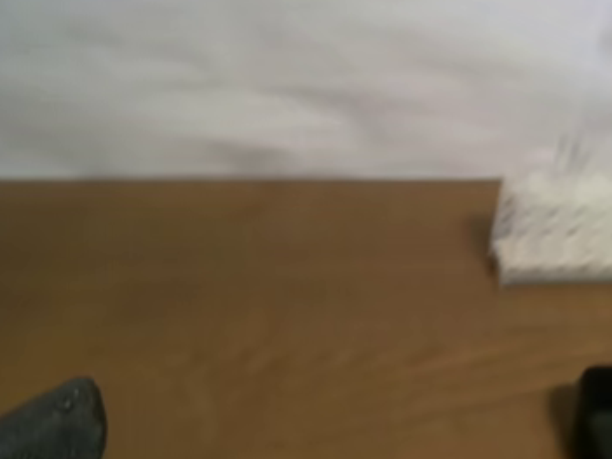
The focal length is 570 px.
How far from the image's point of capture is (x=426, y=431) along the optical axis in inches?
15.05

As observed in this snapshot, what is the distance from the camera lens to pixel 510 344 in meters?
0.442

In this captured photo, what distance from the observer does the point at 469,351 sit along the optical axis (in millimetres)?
437

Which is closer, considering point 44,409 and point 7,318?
point 44,409

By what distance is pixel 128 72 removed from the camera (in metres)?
0.591

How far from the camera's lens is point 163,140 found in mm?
636

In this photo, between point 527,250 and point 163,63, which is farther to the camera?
point 163,63

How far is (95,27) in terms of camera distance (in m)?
0.566

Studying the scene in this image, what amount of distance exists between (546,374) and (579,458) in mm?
70

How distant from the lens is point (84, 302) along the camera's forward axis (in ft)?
1.640

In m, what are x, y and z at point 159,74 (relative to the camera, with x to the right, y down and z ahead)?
(-0.147, -0.159, 0.591)

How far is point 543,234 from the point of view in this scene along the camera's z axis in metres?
0.462

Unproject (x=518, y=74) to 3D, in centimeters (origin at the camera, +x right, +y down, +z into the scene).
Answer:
(22.8, -16.6, 57.5)

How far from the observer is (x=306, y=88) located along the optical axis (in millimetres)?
593

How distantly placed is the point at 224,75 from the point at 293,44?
80 millimetres

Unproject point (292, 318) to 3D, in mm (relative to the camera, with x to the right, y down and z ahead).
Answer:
(-10, 73, 476)

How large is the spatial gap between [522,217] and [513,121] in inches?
7.57

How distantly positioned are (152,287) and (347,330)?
0.581 ft

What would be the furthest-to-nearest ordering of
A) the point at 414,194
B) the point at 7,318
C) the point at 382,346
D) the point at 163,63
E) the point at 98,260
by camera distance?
the point at 414,194, the point at 163,63, the point at 98,260, the point at 7,318, the point at 382,346

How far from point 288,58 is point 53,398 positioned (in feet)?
1.716

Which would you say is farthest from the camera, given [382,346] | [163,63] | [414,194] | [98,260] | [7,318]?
[414,194]

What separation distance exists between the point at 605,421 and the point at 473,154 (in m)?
0.340

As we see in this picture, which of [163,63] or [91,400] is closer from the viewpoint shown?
[91,400]
